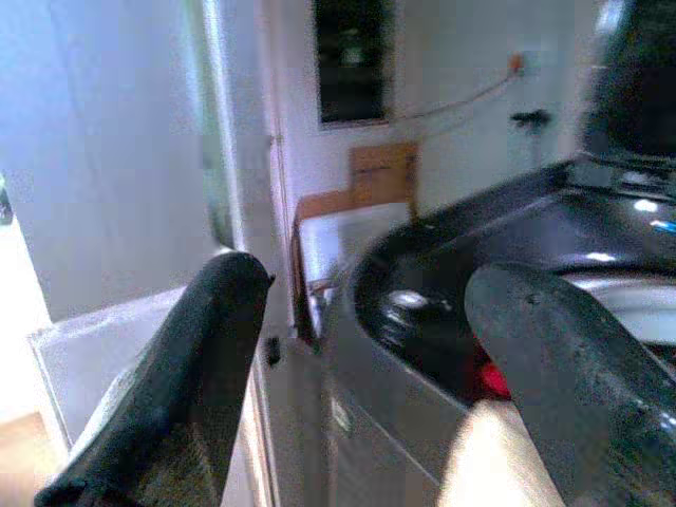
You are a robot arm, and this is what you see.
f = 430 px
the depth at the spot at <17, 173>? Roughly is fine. ~27 cm
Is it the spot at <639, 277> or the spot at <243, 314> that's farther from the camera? the spot at <639, 277>
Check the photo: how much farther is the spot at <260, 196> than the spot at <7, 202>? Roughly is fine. ~7 cm
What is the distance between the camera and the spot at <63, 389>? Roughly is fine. ~31 cm
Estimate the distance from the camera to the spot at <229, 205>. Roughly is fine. ~33 cm
